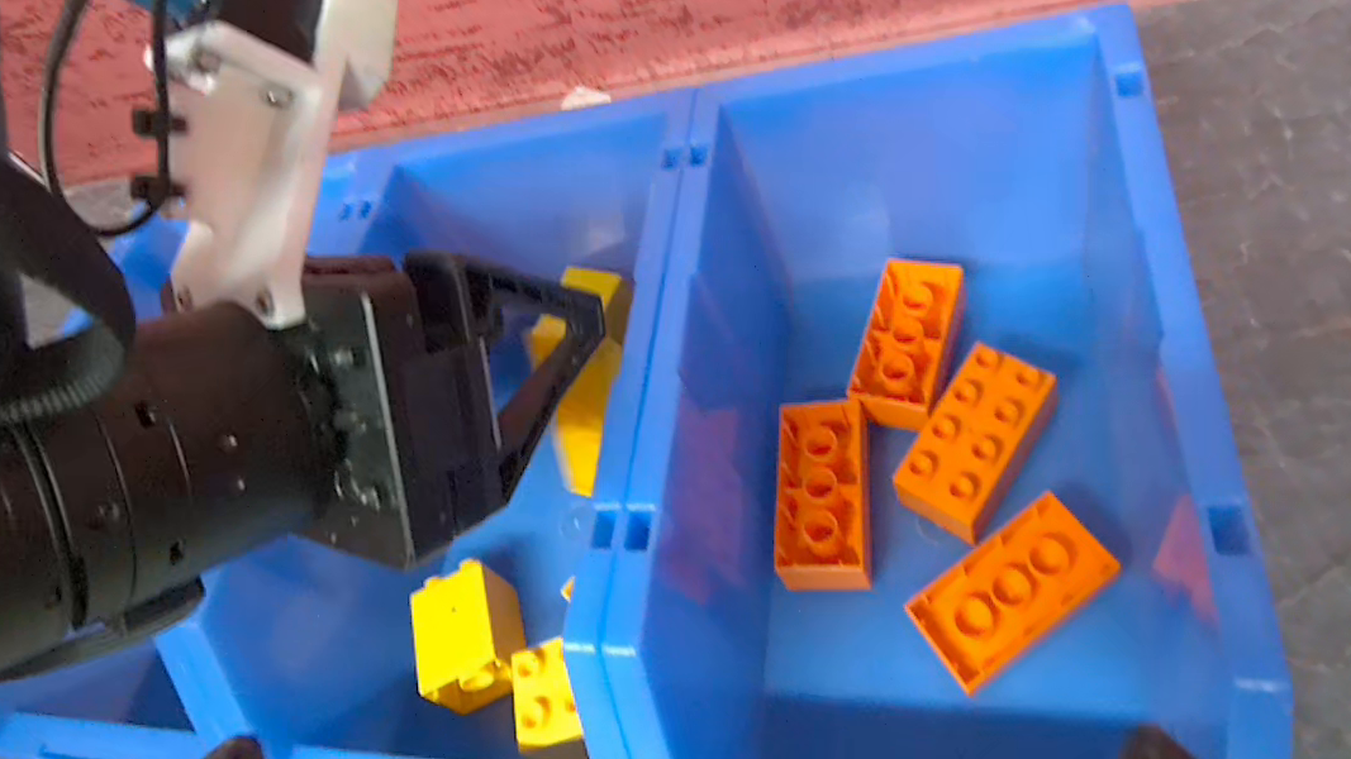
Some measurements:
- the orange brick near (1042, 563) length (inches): 2.5
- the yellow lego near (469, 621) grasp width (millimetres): 41
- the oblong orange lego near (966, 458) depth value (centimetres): 30.9
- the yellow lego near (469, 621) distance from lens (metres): 0.329
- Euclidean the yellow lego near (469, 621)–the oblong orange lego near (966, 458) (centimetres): 19.6
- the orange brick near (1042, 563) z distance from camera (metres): 0.290
